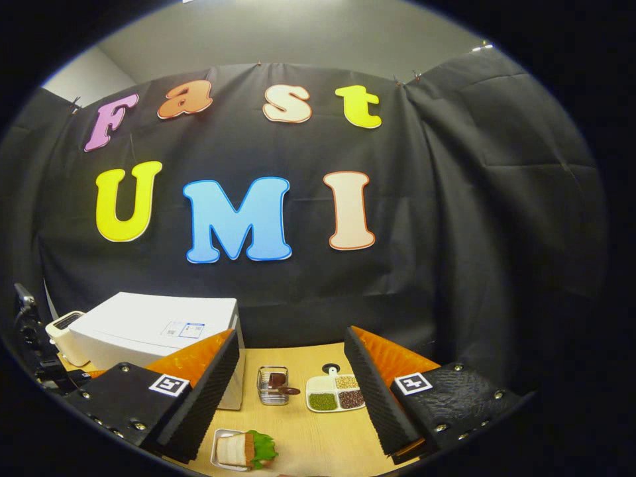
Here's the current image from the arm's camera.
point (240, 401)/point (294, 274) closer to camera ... Point (240, 401).
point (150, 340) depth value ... 270 mm.
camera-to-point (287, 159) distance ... 650 mm.
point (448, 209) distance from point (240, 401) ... 941 mm.
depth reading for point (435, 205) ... 733 mm.
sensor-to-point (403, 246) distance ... 730 mm.
